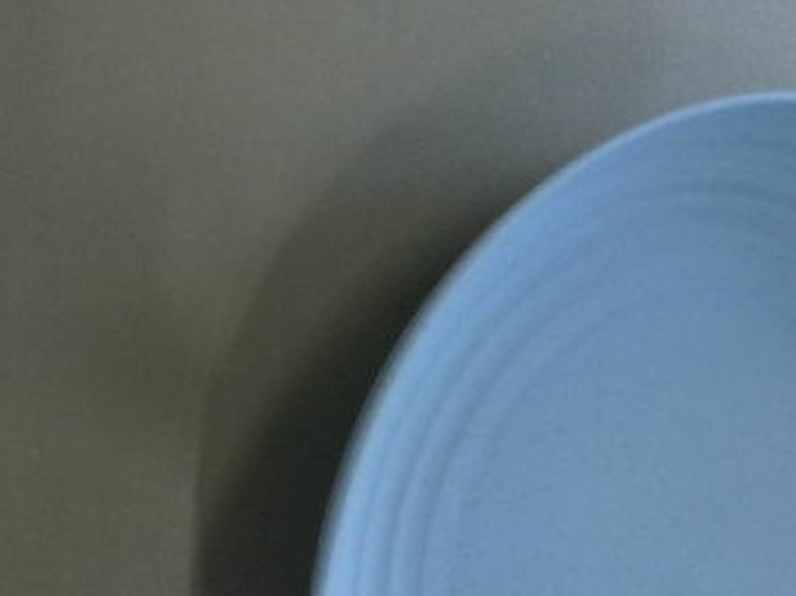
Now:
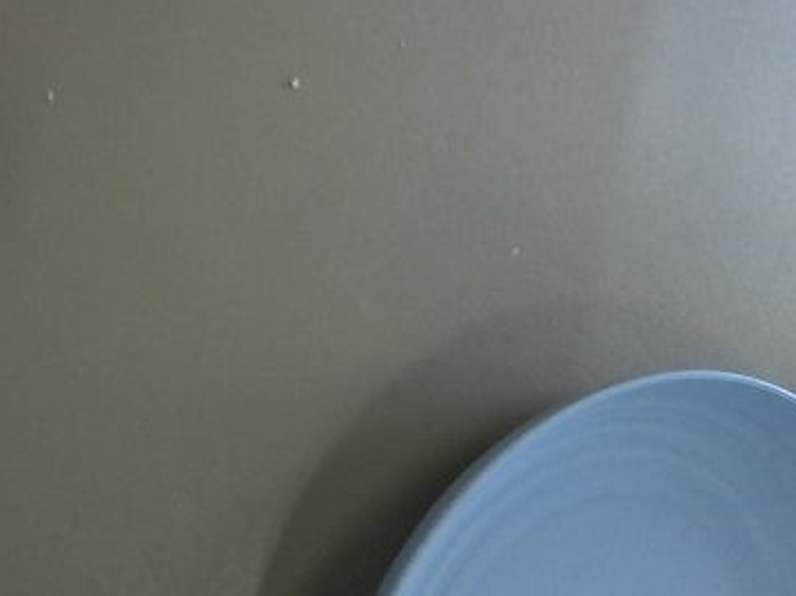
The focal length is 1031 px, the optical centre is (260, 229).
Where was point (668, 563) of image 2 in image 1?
[773, 390]
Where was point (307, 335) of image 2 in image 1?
[265, 52]
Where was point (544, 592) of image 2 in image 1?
[608, 420]
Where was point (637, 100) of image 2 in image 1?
out of view
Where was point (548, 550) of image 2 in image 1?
[612, 363]
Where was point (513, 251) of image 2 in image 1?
out of view
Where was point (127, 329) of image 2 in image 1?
[7, 25]
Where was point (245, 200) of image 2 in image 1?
out of view
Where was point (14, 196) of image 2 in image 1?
out of view
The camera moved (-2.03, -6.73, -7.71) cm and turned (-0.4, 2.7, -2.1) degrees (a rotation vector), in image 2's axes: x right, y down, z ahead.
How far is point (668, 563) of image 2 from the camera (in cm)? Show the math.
Match in image 1: (773, 390)
Lens distortion: small
With the camera's turn undone = (773, 390) rotated by (0.4, -2.7, 2.1) degrees = (707, 397)
Shift in y = 397 − 563 = -166 px
Pixels from centre = 397 − 229 = 168 px
Depth = (focal length × move down − pixels from centre × move ahead) ÷ shift = (1031 × (-6.73) − 168 × (-7.71)) ÷ (-166) = (-6938.63 − (-1295.28)) ÷ (-166) = -5643.35 ÷ (-166) = 34.0 cm
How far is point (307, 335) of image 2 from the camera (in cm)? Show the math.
Match in image 1: (265, 52)
Lens distortion: small
With the camera's turn undone = (265, 52) rotated by (0.4, -2.7, 2.1) degrees = (223, 44)
Shift in y = 44 − 335 = -291 px
Pixels from centre = 44 − 229 = -185 px
Depth = (focal length × move down − pixels from centre × move ahead) ÷ shift = (1031 × (-6.73) − (-185) × (-7.71)) ÷ (-291) = (-6938.63 − 1426.35) ÷ (-291) = -8364.98 ÷ (-291) = 28.7 cm
